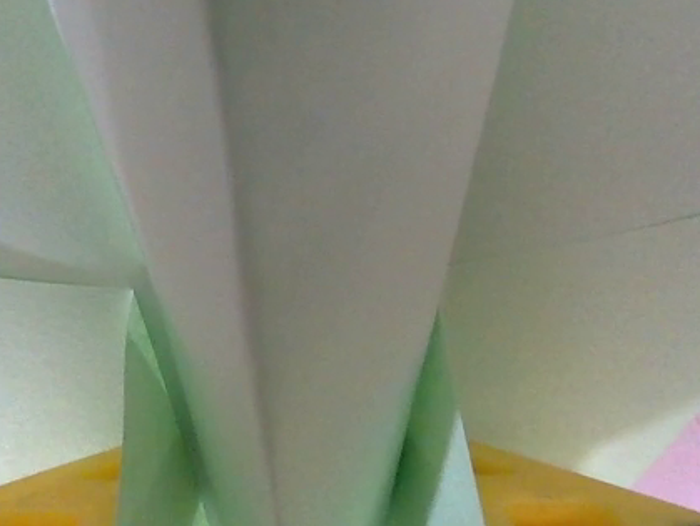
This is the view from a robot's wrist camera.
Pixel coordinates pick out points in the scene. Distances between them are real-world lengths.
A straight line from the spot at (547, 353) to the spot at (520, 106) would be 3.2 cm long.
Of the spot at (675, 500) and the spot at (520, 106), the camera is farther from the spot at (675, 500).
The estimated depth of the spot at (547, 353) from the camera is 8.8 cm.
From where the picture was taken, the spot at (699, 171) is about 8.0 cm away.
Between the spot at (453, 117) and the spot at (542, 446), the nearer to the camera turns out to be the spot at (453, 117).
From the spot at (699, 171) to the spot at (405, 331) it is 3.9 cm.
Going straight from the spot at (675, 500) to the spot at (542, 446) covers 2.3 cm.
